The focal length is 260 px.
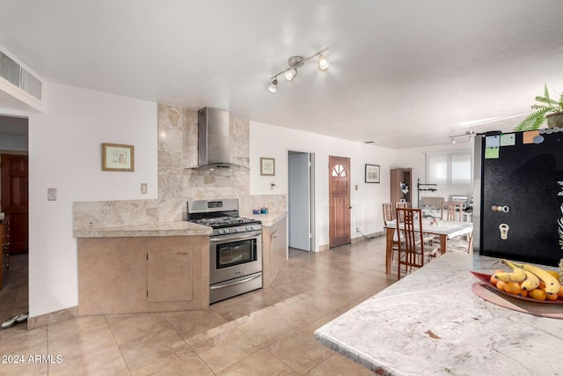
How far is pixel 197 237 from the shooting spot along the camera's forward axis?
2.86 metres

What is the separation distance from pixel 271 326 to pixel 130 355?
1.17m

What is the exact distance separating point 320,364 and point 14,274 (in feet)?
15.5

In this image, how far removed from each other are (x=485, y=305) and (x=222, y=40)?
6.92 feet

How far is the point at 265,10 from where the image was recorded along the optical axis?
5.08 ft

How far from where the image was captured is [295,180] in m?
5.39

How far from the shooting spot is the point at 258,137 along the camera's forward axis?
430 centimetres

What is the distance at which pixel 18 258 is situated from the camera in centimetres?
486

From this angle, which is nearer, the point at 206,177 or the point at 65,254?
the point at 65,254

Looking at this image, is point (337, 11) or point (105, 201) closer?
point (337, 11)

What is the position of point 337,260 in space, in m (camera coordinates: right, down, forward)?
(0.98, 1.27, 4.66)

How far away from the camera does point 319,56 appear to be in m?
2.02

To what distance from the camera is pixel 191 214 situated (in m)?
3.46

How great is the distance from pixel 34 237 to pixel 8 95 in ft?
4.25

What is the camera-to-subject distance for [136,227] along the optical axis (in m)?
2.87

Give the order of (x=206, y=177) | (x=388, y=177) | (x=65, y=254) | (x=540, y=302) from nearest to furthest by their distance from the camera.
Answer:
1. (x=540, y=302)
2. (x=65, y=254)
3. (x=206, y=177)
4. (x=388, y=177)

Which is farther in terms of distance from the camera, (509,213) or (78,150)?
(78,150)

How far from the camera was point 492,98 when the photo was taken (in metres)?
3.04

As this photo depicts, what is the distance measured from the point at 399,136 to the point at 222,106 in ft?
12.8

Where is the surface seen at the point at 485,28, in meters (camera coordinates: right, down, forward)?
(1.32, -1.04, 1.72)

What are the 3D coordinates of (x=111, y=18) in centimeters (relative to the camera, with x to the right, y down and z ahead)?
(-105, -104, 163)

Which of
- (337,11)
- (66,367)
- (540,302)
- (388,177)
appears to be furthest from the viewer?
(388,177)

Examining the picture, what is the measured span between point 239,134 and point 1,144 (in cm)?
477
